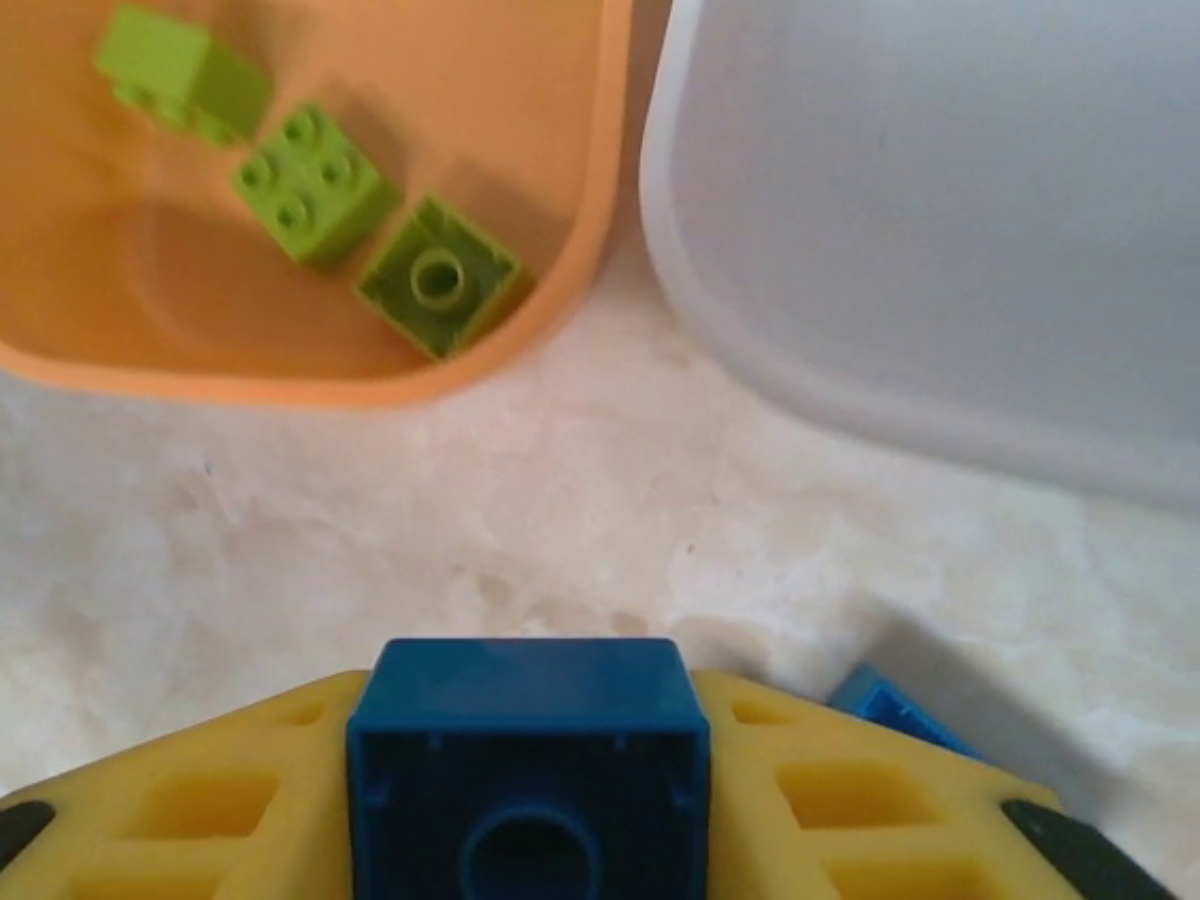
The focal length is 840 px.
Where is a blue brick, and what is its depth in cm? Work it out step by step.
Location: (528, 741)
Edge pixels: (350, 769), (709, 769)
Span in pixels = 709 - 350 = 359 px
Real span ≈ 3.0 cm
Depth = focal length × real span / span in pixels = 840 × 3.0 / 359 = 7.0 cm
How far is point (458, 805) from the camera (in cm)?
7.1
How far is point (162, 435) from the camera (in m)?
0.244
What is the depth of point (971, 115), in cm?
20.3
